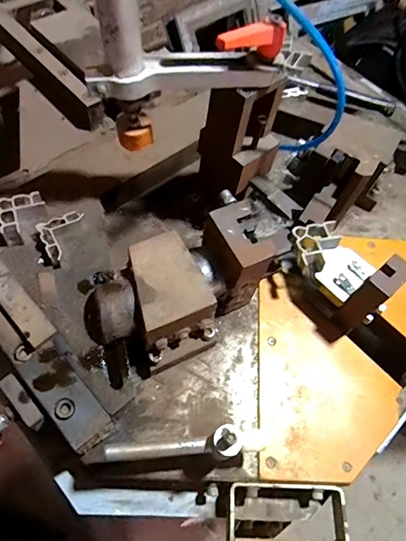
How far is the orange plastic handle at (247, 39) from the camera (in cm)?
37.2
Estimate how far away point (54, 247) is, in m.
0.491
